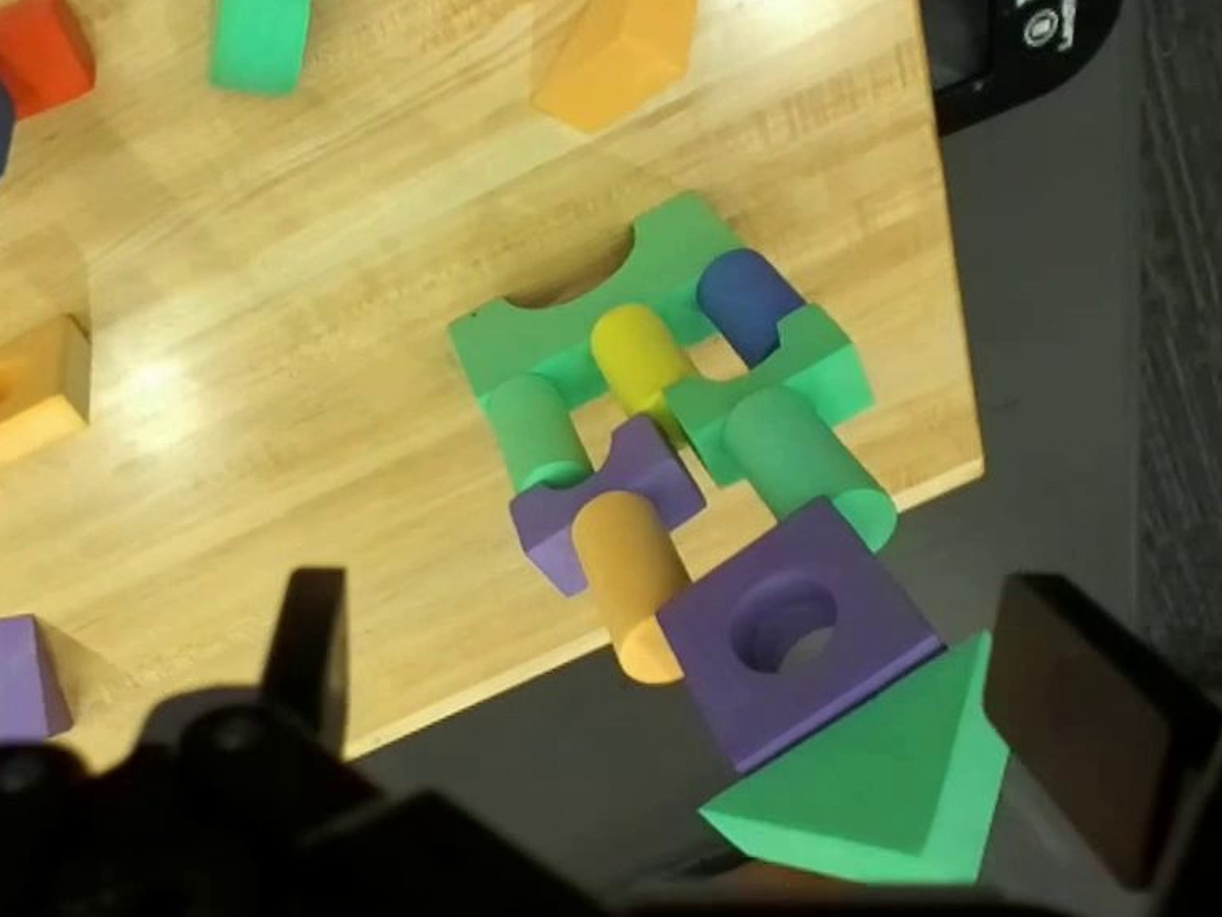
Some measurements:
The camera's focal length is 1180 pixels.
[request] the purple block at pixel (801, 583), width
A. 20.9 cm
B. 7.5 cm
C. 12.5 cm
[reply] B. 7.5 cm
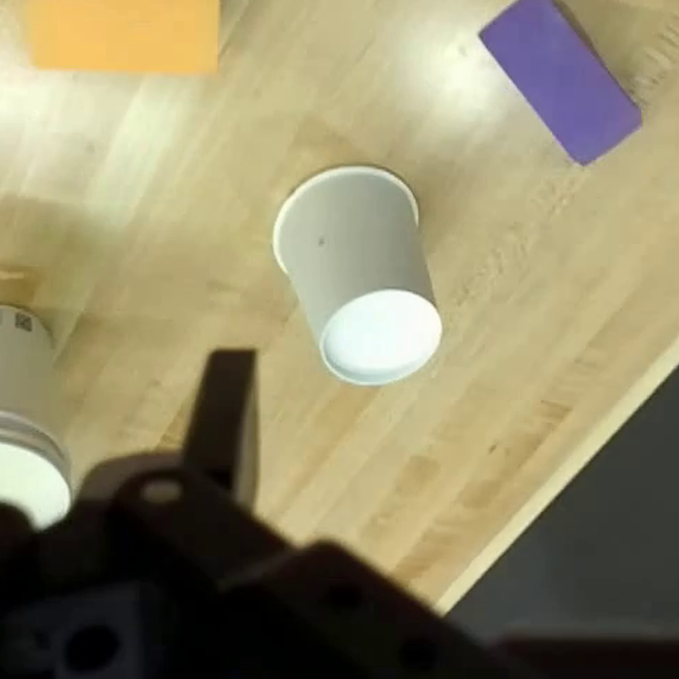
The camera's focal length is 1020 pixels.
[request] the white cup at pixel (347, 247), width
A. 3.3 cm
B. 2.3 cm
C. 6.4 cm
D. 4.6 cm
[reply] C. 6.4 cm
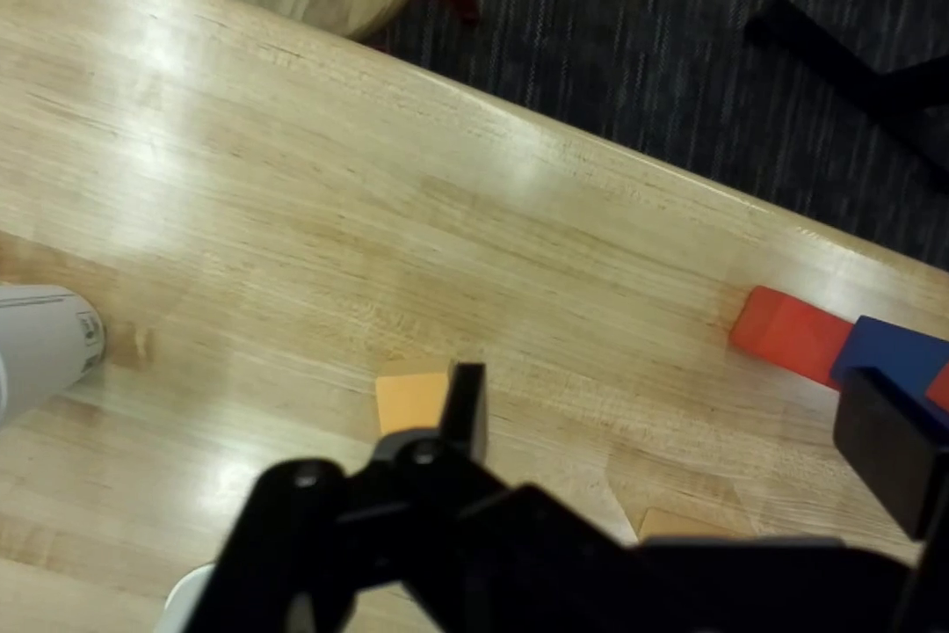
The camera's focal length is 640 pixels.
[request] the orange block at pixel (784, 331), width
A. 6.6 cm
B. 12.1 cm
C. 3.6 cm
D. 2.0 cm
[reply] C. 3.6 cm
